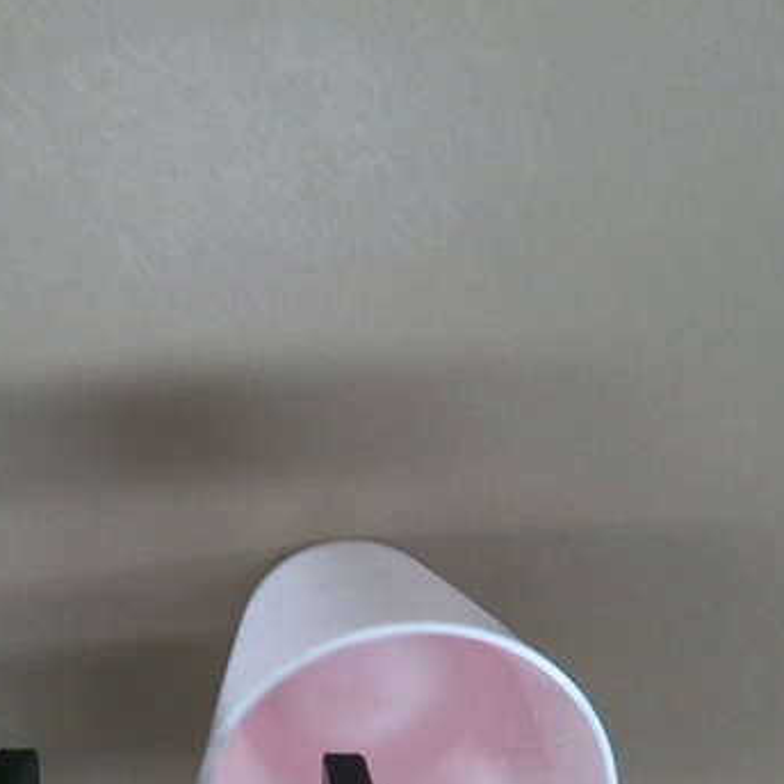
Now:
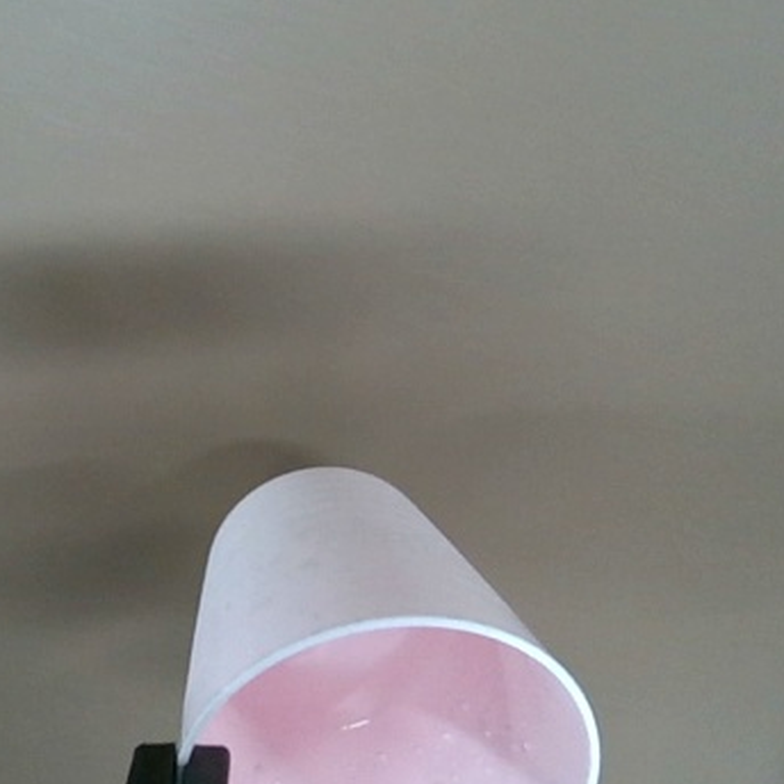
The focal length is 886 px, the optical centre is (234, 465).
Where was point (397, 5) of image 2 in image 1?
out of view
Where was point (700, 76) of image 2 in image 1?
out of view
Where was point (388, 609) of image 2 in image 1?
moved
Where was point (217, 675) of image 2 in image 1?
moved
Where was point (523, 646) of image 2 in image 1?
moved
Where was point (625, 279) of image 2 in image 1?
out of view
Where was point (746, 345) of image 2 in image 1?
out of view
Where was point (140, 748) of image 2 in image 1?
on the gripper
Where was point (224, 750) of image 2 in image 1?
on the gripper
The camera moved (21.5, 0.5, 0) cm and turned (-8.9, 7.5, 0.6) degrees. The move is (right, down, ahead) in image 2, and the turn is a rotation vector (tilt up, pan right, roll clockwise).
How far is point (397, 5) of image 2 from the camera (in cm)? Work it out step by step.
In image 1: out of view, so can't triangulate
Estimated depth ≈ 23.7 cm
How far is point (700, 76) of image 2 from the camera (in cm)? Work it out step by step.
In image 1: out of view, so can't triangulate
Estimated depth ≈ 25.7 cm
